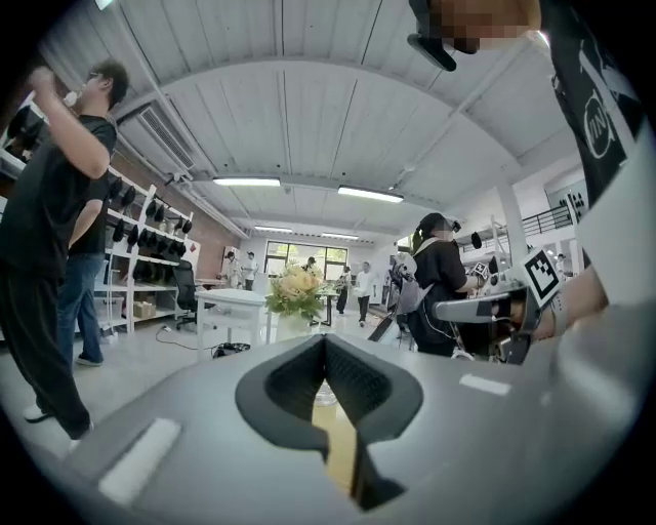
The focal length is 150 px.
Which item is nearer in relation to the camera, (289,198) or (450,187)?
(450,187)

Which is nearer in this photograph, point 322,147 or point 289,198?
point 322,147

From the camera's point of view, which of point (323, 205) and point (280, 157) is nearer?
point (280, 157)

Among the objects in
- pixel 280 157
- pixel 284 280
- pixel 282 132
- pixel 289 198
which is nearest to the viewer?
pixel 284 280

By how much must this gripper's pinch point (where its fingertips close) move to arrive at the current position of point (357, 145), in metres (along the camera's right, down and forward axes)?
(0.478, -1.712, 1.794)

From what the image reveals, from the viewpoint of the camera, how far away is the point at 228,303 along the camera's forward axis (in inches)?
44.62

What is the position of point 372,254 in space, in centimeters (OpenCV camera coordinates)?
(171.7, -16.6, 525.7)

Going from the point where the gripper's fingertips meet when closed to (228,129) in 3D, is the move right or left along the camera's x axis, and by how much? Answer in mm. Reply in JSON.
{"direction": "left", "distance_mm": 1365}

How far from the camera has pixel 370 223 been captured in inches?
182.16

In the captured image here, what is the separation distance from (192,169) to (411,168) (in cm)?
396.1

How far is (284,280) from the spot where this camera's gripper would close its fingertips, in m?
0.248

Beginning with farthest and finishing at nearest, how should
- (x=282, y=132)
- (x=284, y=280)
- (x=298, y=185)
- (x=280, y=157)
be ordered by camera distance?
1. (x=298, y=185)
2. (x=280, y=157)
3. (x=282, y=132)
4. (x=284, y=280)

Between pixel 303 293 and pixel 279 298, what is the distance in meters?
0.062

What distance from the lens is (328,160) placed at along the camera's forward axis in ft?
7.457

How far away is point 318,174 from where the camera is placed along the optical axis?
266.5 centimetres

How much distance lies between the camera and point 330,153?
6.941 feet

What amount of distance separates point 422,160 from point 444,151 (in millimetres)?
370

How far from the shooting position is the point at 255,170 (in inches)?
100.39

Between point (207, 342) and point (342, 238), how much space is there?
4559mm

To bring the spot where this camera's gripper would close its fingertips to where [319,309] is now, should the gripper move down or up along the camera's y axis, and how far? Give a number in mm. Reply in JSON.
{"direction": "down", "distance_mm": 66}

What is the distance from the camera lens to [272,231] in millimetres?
4935

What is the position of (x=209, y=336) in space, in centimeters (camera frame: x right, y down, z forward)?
(-174.1, 118.5, 189.2)

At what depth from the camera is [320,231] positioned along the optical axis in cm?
497.2

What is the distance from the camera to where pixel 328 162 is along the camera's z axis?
2.318m

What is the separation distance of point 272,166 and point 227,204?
2270 millimetres

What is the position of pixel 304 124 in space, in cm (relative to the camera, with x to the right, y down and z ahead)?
(-24.2, -175.3, 161.4)

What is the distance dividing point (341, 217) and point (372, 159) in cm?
236.3
